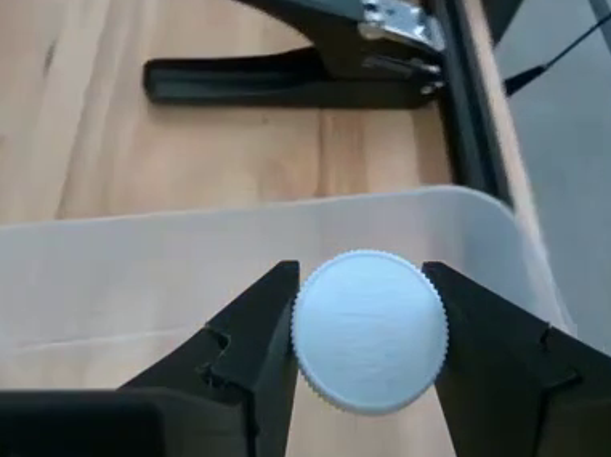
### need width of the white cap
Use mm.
25 millimeters wide.

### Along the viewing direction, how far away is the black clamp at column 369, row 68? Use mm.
Roughly 245 millimeters.

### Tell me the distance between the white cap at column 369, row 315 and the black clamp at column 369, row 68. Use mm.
Best guess: 180 millimeters.

